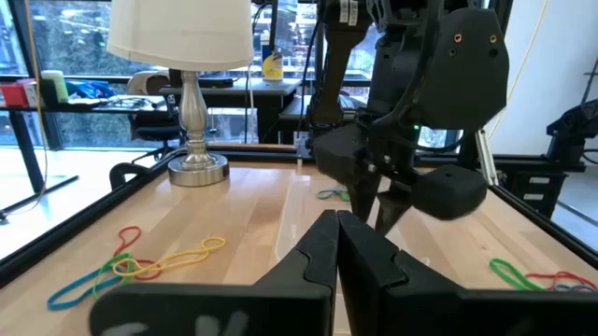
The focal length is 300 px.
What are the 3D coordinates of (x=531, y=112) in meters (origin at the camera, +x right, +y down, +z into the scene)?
(2.048, -0.527, 2.674)

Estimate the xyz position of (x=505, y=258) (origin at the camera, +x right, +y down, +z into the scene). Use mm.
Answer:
(274, 117, 405)

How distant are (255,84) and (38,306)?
1.032 meters

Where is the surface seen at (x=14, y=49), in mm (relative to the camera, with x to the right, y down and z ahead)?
(-2560, -1092, 2675)

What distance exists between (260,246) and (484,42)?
1.130 feet

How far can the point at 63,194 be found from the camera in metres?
2.718

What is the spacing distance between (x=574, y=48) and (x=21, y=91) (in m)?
4.127

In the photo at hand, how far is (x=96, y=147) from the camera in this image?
3518 mm

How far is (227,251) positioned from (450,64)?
34.2 cm

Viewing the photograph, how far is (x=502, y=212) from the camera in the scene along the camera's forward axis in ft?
1.746

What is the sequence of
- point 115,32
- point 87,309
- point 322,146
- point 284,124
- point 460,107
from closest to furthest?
point 460,107
point 322,146
point 87,309
point 115,32
point 284,124

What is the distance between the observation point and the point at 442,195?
0.243 m

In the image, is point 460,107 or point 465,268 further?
point 465,268

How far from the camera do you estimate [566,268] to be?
0.386 m

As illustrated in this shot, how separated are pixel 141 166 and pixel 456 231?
611mm

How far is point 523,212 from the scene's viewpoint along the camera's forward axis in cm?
53.4

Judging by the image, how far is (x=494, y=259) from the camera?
1.311 feet

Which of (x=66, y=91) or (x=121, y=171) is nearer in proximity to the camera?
(x=121, y=171)

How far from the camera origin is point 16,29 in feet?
8.611

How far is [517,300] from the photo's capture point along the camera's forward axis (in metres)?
0.034

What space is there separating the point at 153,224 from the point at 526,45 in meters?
3.118

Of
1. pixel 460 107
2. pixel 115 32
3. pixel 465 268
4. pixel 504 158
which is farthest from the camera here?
pixel 504 158

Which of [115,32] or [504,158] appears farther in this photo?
[504,158]
